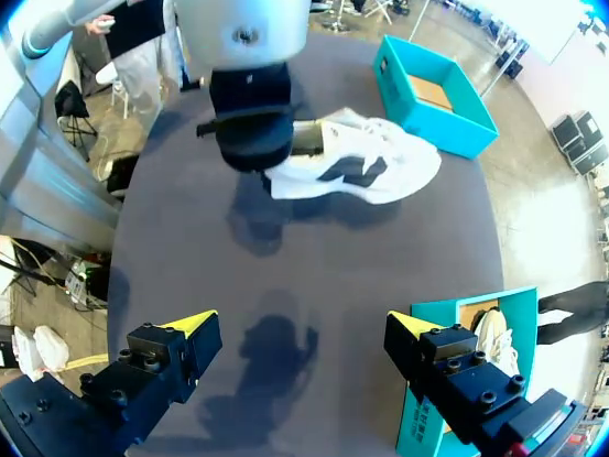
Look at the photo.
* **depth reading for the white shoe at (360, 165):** 30.0 centimeters.
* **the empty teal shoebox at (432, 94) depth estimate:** 63.4 centimeters.
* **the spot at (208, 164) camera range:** 46.7 centimeters.
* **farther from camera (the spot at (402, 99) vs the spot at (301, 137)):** The spot at (402, 99).
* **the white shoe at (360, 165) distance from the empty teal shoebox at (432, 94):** 64.1 centimeters.
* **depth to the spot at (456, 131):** 46.5 centimeters.
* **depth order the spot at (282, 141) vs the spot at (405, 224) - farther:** The spot at (405, 224).
